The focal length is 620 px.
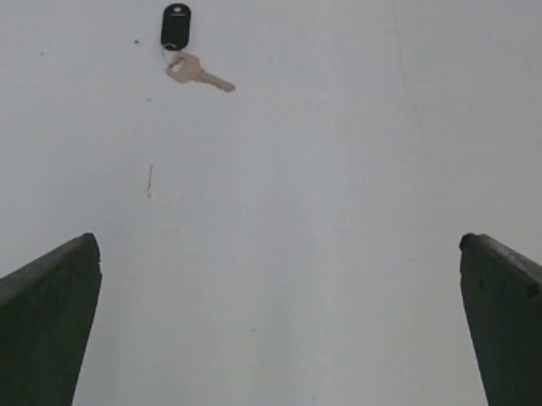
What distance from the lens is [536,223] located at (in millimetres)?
444

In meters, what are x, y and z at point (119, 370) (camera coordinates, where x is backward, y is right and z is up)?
(-0.373, -0.090, -0.100)

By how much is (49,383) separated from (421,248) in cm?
33.8

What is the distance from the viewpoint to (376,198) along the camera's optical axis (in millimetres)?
440

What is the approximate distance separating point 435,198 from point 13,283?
1.213 feet

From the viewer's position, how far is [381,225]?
431mm

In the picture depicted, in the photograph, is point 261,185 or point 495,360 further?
point 261,185

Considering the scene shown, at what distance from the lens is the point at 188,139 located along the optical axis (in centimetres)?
44.5

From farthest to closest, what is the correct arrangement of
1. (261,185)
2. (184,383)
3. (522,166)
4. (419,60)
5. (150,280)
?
(419,60) > (522,166) > (261,185) > (150,280) > (184,383)

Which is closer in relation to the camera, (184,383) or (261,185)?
(184,383)

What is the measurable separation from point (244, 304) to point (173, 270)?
0.051 m

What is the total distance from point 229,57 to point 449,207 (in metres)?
0.203

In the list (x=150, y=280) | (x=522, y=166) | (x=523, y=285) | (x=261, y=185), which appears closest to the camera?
(x=523, y=285)

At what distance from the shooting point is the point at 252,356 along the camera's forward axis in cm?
38.4

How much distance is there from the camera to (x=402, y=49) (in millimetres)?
501

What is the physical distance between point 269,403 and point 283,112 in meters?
0.209

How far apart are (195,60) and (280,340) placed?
0.223m

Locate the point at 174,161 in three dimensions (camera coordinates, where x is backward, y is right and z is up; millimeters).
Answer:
(-437, -68, 29)

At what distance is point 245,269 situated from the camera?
16.05 inches

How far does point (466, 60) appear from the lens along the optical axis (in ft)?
1.650

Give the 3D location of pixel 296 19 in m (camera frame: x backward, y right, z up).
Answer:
(-0.505, 0.021, 0.152)

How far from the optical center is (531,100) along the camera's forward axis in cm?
49.2
